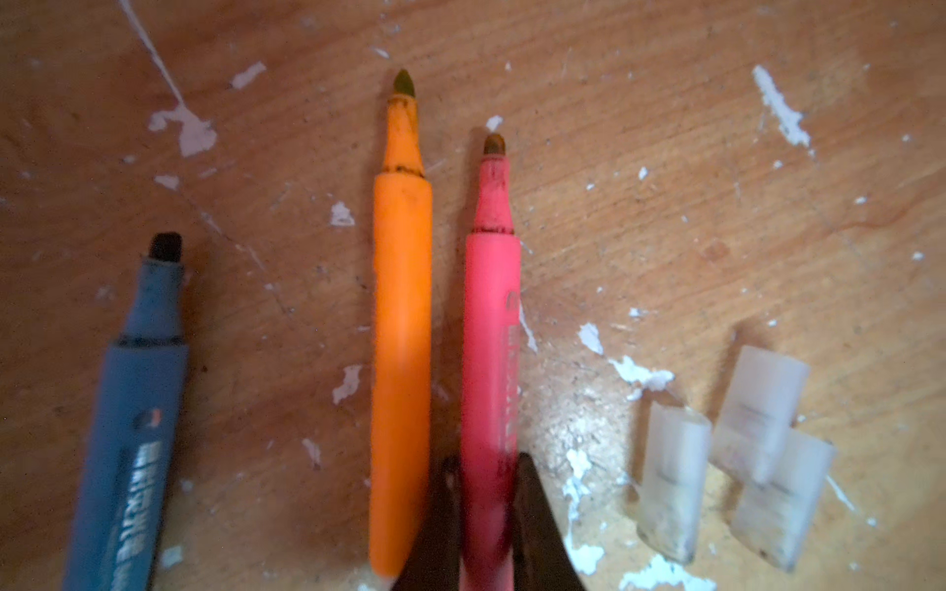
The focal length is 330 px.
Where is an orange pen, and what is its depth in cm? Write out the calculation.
Position in the image: (402, 333)
Edges: (375, 325), (431, 326)
Span in pixels = √((431 - 375)² + (326 - 325)²) = 56 px
Actual span ≈ 1.4 cm
Distance from the camera = focal length · actual span / span in pixels = 330 · 1.4 / 56 = 8.2 cm
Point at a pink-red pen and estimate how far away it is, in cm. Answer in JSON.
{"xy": [491, 333], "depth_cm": 8.3}
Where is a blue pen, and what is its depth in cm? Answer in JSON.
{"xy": [133, 435], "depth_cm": 8.0}
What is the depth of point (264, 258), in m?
0.09
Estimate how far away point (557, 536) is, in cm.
6.1
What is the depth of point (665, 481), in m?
0.10
